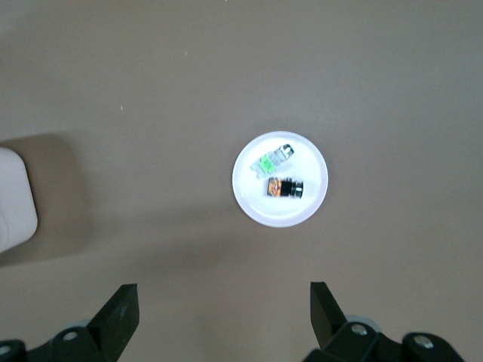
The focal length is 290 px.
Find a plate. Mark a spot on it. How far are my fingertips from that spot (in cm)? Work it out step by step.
Where the fingertips would meet: pixel (224, 288), depth: about 16.4 cm
Plate: pixel (306, 166), depth: about 57.2 cm
Forward = object depth - fingertip depth = 57.2 - 16.4 = 40.8 cm
Right of the fingertips: about 13.3 cm
Down from the fingertips: about -9.1 cm
Straight-line distance = sqrt(forward^2 + right^2 + down^2) = sqrt(40.8^2 + 13.3^2 + (-9.1)^2) = 43.9 cm
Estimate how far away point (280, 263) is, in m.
0.598
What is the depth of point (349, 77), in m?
0.562
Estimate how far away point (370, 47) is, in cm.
55.6
